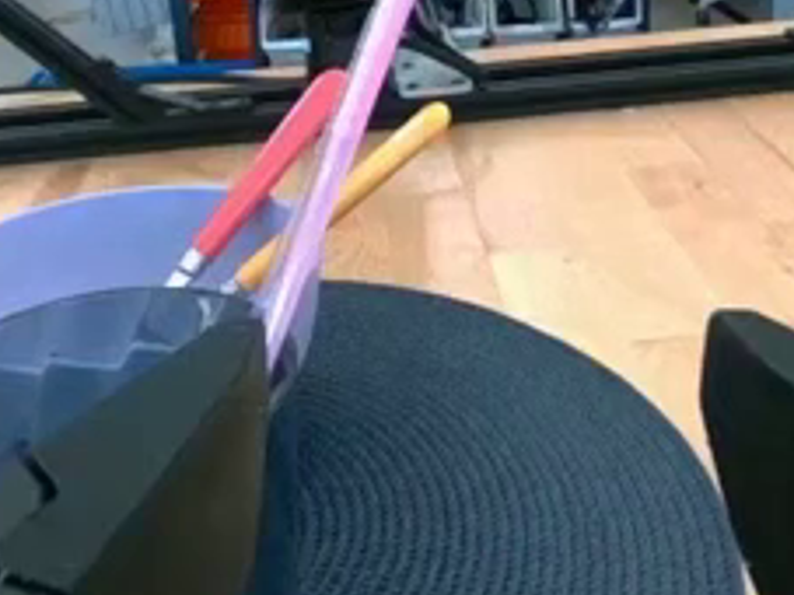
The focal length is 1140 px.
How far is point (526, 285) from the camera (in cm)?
53.0
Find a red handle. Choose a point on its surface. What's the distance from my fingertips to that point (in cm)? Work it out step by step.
Where the fingertips would meet: pixel (482, 359), depth ≈ 10.9 cm
Red handle: pixel (278, 152), depth ≈ 44.4 cm
Ahead = object depth - fingertip depth = 44.4 - 10.9 = 33.5 cm
Right of the fingertips ≈ -4.7 cm
Down from the fingertips ≈ -2.4 cm
Distance = sqrt(ahead^2 + right^2 + down^2) = sqrt(33.5^2 + (-4.7)^2 + (-2.4)^2) = 33.9 cm
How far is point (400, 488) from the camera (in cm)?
38.7
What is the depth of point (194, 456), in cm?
7.9
